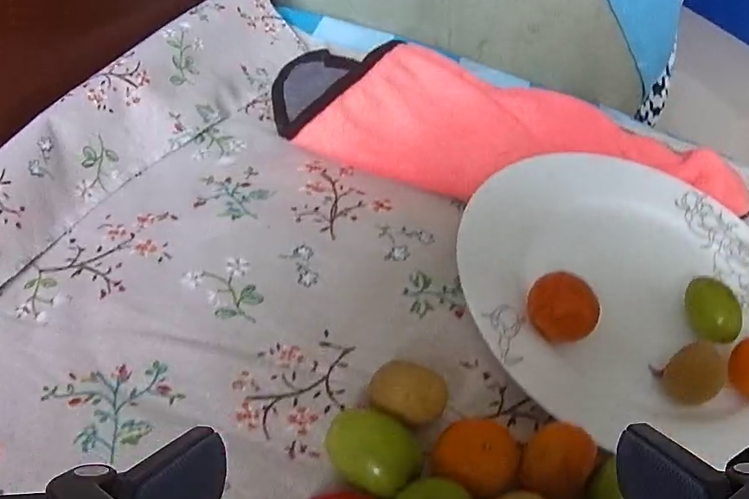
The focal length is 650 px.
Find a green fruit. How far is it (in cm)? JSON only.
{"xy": [371, 451], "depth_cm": 21.3}
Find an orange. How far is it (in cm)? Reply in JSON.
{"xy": [476, 455], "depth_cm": 21.8}
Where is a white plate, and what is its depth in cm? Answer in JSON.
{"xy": [621, 224], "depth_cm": 35.0}
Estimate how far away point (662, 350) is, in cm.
29.1
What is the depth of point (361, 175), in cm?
34.7
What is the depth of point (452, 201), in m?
0.34
